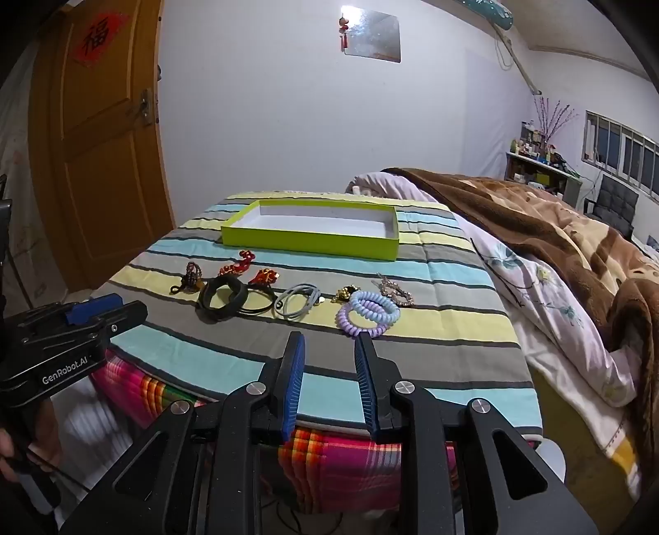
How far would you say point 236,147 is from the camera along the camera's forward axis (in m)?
1.245

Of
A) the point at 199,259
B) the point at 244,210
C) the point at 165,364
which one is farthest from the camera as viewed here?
the point at 244,210

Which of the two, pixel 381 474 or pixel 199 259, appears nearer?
pixel 381 474

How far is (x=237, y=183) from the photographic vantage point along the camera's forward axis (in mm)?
1361

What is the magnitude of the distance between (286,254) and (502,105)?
97.25 inches

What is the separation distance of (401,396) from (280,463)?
13.4 centimetres

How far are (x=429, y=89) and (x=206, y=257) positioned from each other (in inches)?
71.45

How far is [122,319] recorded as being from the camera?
131 millimetres

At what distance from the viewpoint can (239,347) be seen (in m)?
0.220

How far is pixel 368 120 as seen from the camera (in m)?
1.355

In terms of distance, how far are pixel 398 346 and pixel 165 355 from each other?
22.5 cm

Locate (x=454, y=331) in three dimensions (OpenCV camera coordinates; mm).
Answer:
(131, 56, 235)

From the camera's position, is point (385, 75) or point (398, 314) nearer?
point (398, 314)

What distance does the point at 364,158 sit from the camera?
149.2 cm

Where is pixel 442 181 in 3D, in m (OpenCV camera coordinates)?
(0.408, -0.337, 0.787)

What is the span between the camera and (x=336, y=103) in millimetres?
1252

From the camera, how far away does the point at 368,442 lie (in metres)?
0.146
